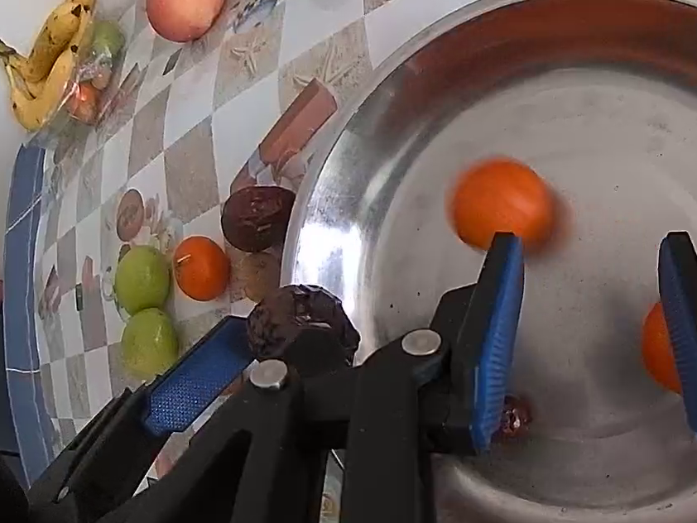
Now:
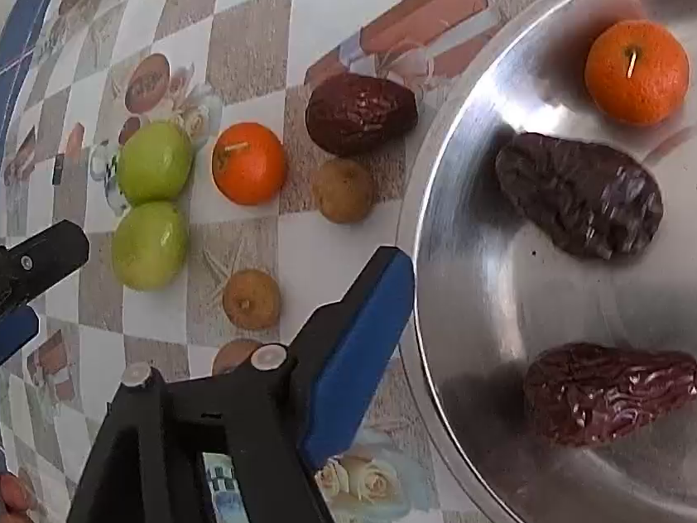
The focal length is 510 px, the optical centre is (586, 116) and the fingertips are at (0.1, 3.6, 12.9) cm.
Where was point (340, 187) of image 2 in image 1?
[254, 276]
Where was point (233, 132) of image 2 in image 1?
[183, 246]
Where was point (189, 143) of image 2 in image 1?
[165, 259]
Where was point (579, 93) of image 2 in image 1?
[405, 167]
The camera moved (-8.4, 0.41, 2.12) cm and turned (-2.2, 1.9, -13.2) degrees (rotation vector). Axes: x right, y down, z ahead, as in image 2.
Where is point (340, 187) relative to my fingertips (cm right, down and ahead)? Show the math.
In image 1: (254, 276)
Lens distortion: too large to triangulate
Depth ≈ 16.7 cm
Right of the camera ≈ -8.8 cm
Down from the camera ≈ 2.5 cm
From the fingertips = (right, down, depth) - fingertips = (-8.8, 2.5, 16.7) - (0.1, 3.6, 12.9) = (-8.9, -1.1, 3.8) cm
Would the fingertips close on that exact spot? no
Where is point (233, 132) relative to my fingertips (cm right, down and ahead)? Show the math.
In image 1: (183, 246)
Lens distortion: too large to triangulate
Depth ≈ 17.1 cm
Right of the camera ≈ -14.3 cm
Down from the camera ≈ 0.6 cm
From the fingertips = (right, down, depth) - fingertips = (-14.3, 0.6, 17.1) - (0.1, 3.6, 12.9) = (-14.4, -3.0, 4.2) cm
Would the fingertips close on that exact spot? no
